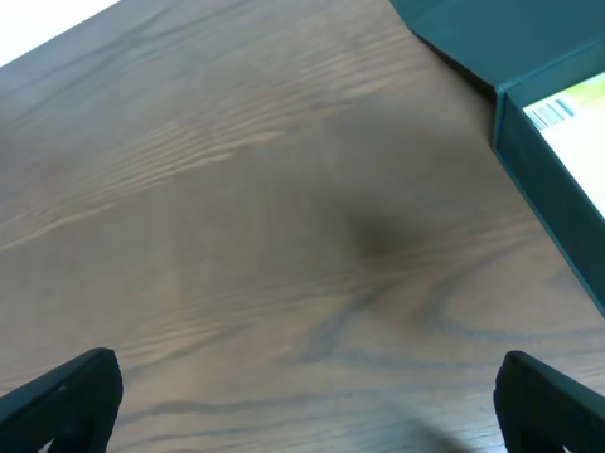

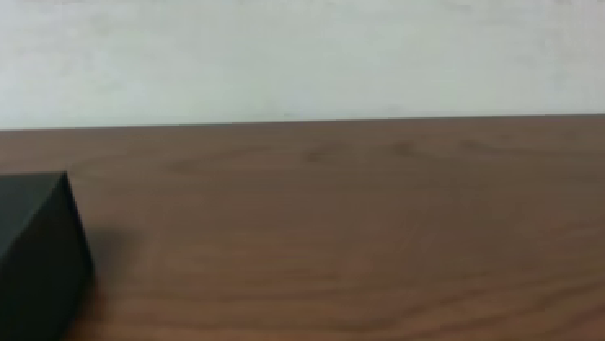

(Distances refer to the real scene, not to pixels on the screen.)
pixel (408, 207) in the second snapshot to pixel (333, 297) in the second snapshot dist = 5 inches
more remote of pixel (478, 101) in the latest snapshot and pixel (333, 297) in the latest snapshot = pixel (478, 101) in the latest snapshot
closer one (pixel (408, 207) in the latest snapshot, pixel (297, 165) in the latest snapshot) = pixel (408, 207) in the latest snapshot
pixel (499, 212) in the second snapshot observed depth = 17 inches
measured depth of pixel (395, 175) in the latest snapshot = 20 inches
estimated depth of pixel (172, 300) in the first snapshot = 16 inches
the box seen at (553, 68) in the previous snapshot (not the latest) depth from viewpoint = 10 inches
